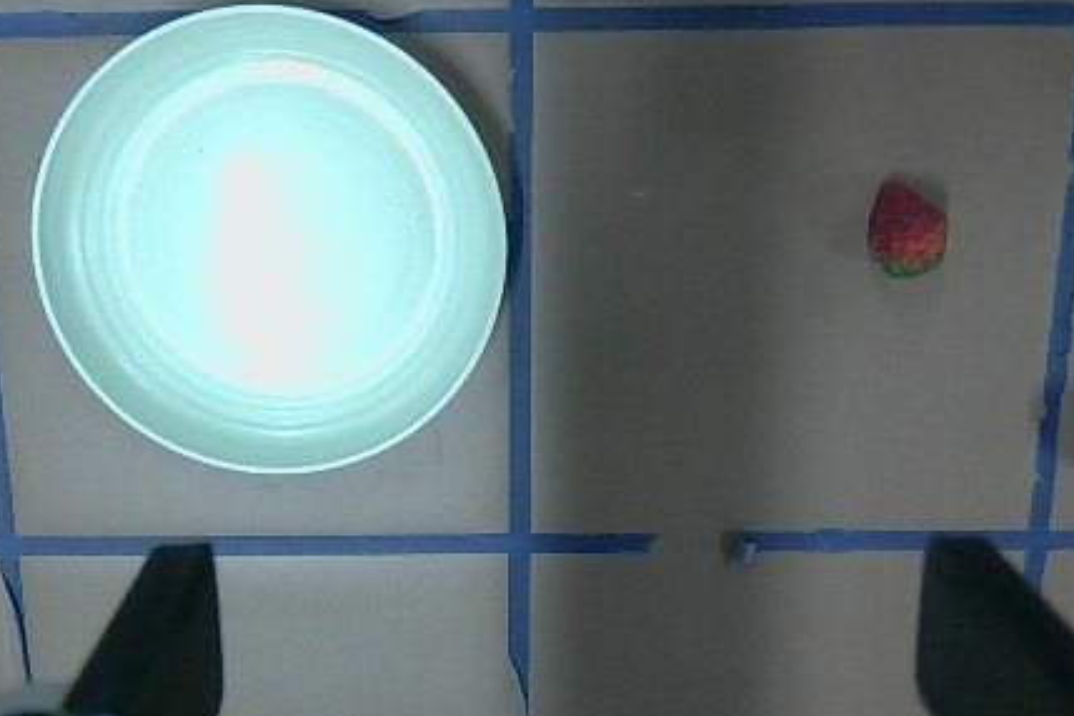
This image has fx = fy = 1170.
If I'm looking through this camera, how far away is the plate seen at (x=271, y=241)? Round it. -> 50 cm
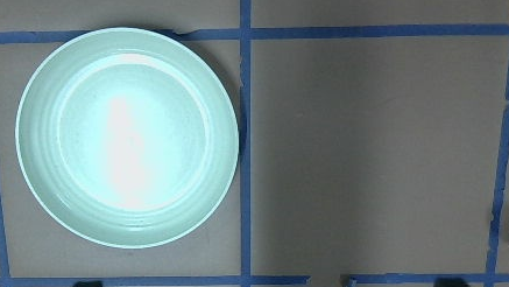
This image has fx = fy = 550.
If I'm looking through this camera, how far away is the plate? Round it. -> 49 cm
